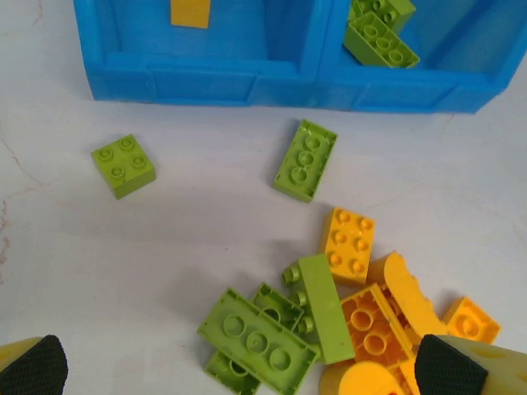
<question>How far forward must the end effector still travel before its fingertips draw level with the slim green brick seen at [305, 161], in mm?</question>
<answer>204</answer>
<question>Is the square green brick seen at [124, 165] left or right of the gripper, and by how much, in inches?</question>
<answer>left: 3.0</answer>
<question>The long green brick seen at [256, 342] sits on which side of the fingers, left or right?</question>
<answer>right</answer>
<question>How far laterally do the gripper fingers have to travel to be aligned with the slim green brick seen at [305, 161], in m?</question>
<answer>right: 0.053</answer>
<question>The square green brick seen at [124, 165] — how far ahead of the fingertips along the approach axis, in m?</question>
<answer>0.167</answer>
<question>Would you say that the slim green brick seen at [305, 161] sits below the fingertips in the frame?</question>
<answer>no</answer>
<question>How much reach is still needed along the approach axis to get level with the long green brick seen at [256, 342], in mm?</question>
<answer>85</answer>
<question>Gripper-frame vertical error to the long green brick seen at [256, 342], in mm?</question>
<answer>down: 79</answer>
